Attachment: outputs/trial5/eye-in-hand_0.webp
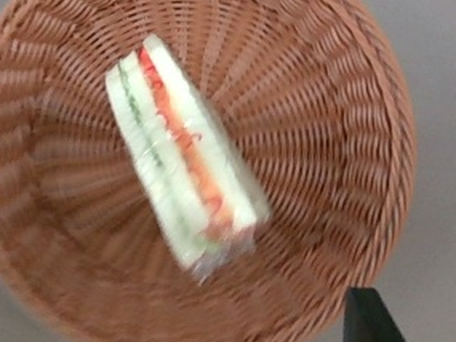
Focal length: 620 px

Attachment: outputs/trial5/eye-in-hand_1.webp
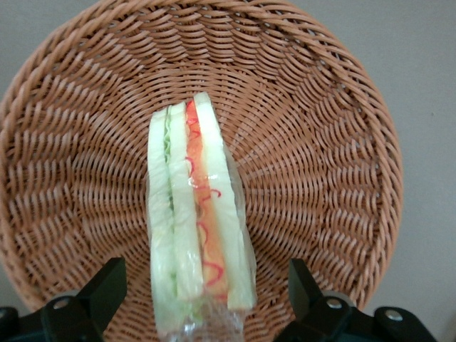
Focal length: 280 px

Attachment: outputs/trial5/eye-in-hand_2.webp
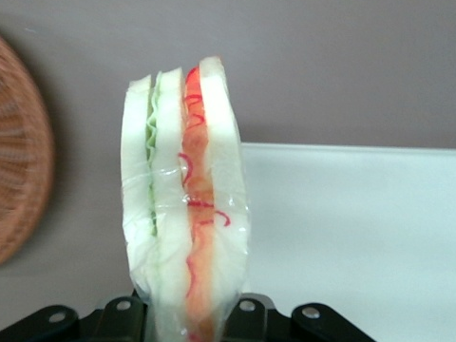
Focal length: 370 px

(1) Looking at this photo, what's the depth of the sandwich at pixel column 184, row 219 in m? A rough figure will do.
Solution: Roughly 0.14 m.
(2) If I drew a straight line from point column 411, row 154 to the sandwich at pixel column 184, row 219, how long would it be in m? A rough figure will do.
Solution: roughly 0.35 m
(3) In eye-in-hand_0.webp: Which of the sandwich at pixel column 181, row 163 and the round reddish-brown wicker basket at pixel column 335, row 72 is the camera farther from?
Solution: The round reddish-brown wicker basket lies farther out.
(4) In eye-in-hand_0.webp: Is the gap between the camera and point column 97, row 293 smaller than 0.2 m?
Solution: No.
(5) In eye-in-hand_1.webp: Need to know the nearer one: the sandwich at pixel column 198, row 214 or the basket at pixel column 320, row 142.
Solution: It looks like the sandwich is nearer.
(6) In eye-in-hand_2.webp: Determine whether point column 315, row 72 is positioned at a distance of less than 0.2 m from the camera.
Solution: No.
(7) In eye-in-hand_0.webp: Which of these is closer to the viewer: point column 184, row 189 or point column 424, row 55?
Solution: Point column 184, row 189 is nearer the lens.
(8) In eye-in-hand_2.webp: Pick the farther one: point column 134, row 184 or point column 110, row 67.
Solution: Point column 110, row 67, I'd say.
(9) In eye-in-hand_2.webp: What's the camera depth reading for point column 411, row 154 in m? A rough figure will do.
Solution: The depth is 0.41 m.
